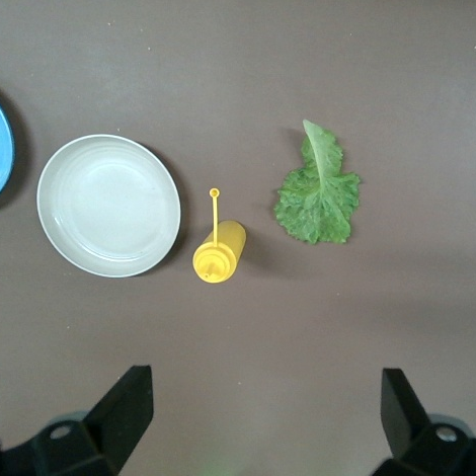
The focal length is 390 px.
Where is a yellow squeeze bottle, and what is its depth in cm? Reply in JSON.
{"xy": [216, 258], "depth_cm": 42.0}
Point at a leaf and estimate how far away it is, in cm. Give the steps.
Position in the image: (315, 208)
Endpoints: (304, 240), (339, 145)
Size in the image = √((339 - 304)² + (240 - 145)²) = 101 px
True size ≈ 14.0 cm
Distance from the camera = focal length · true size / size in the image = 390 · 14.0 / 101 = 54.1 cm
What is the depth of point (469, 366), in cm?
61.1
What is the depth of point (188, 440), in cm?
64.3
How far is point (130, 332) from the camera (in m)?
0.602
